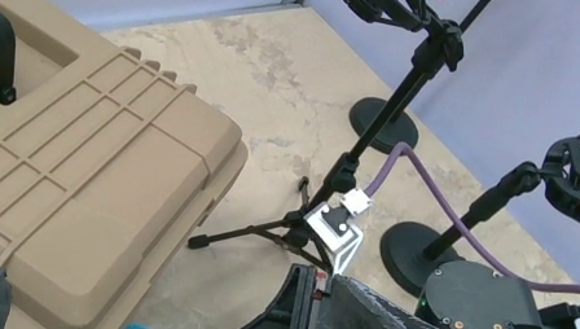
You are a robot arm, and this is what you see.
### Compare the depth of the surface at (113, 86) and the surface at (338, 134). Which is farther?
the surface at (338, 134)

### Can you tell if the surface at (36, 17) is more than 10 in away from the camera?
yep

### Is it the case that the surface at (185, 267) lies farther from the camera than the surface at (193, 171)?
yep

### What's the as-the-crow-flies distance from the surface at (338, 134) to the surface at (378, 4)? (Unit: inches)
17.9 in

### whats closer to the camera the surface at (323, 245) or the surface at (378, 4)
the surface at (378, 4)

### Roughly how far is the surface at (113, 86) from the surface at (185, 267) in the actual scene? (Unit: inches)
9.8 in

